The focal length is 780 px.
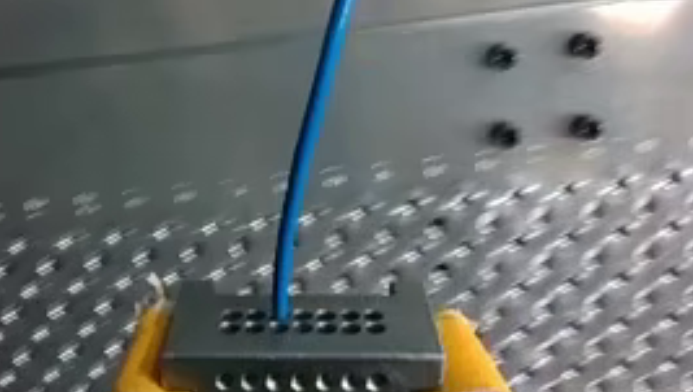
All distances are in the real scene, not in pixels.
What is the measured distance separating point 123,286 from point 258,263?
0.058 meters

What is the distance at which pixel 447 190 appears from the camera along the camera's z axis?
12.26 inches

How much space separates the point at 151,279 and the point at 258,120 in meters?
0.079

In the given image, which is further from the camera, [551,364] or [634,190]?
[551,364]

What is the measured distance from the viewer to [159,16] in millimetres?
287

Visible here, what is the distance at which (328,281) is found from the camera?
32.2 centimetres

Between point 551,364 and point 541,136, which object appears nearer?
point 541,136

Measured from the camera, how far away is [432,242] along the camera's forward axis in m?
0.318

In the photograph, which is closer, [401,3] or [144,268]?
[401,3]

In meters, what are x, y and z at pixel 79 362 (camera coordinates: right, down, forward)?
(-0.115, 0.072, 0.328)

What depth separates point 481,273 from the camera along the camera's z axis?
0.323 metres

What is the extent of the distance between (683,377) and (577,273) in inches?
2.68

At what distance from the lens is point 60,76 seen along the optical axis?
0.957 feet

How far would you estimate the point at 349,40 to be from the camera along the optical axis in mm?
292

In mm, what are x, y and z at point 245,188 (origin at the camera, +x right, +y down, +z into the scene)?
(-40, -3, 308)

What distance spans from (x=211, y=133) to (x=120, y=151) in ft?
0.120

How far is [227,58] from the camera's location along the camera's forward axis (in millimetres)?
292

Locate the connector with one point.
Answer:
[307, 336]
